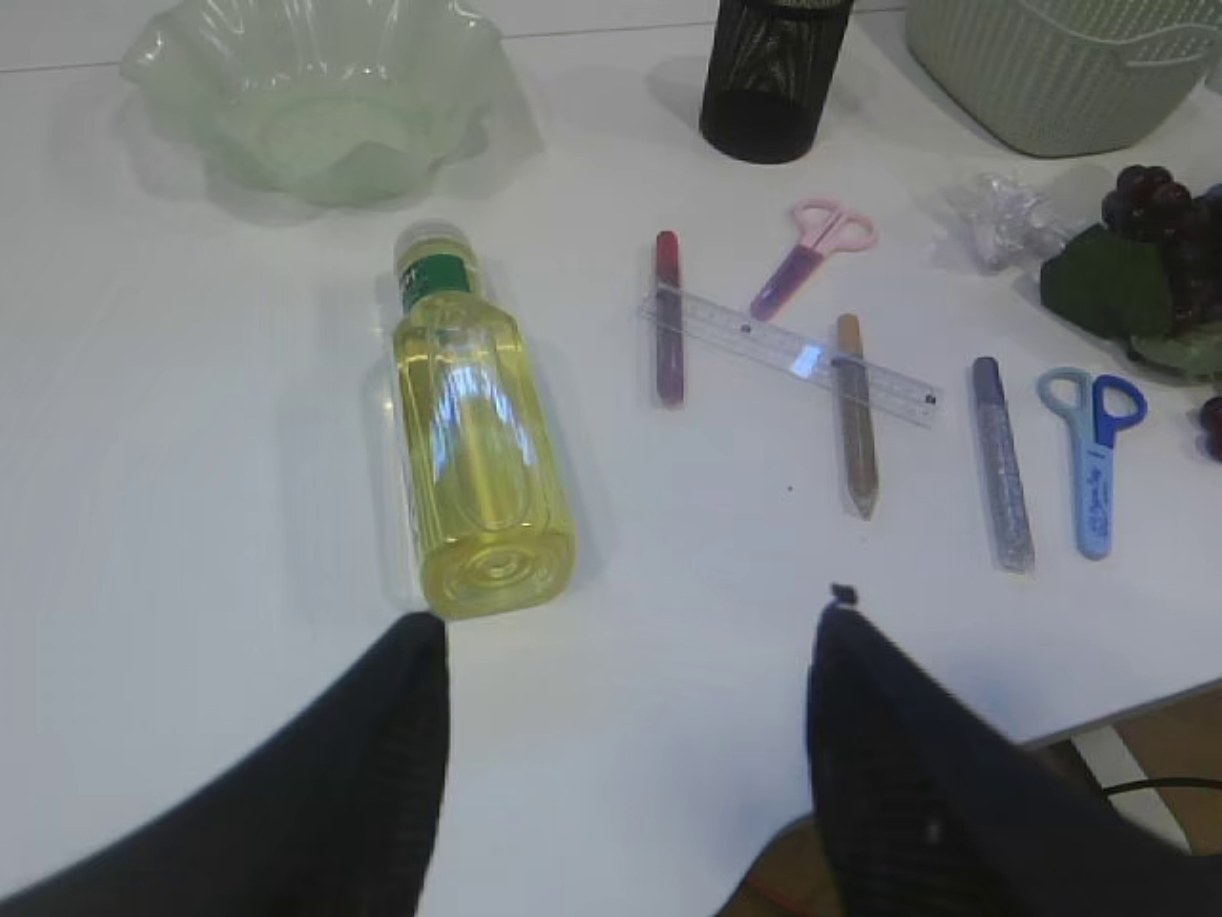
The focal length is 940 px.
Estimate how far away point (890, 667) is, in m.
0.100
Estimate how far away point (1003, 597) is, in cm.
41.9
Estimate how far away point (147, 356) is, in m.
0.467
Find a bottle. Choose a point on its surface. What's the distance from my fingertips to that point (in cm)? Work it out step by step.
Where the fingertips would meet: at (629, 675), depth: about 12.0 cm
Bottle: at (489, 511), depth: about 36.2 cm
Forward = object depth - fingertip depth = 36.2 - 12.0 = 24.2 cm
Right of the fingertips: about -5.0 cm
Down from the fingertips: about 0.0 cm
Total distance = sqrt(forward^2 + right^2 + down^2) = sqrt(24.2^2 + (-5.0)^2 + 0.0^2) = 24.7 cm
